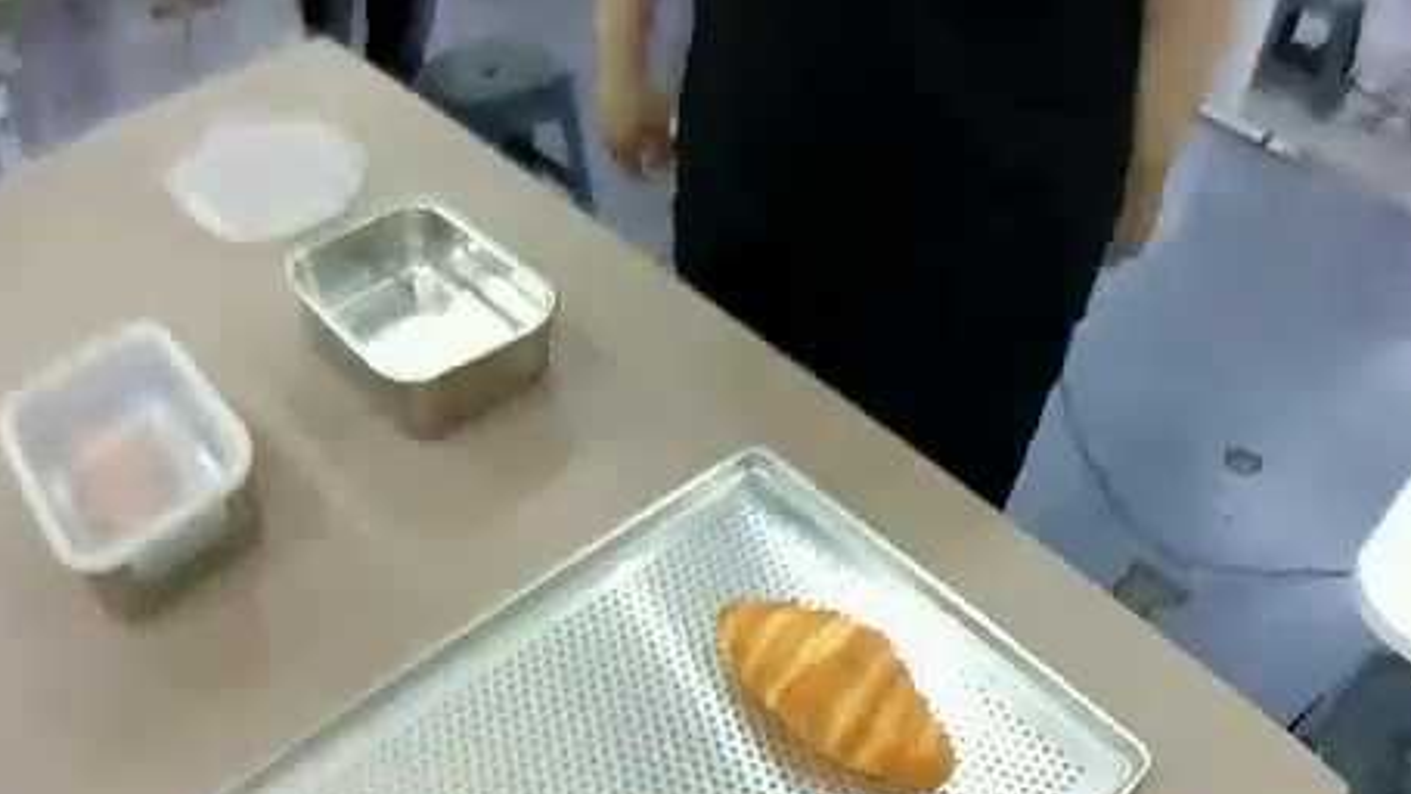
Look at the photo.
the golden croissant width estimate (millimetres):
63
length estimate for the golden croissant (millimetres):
138
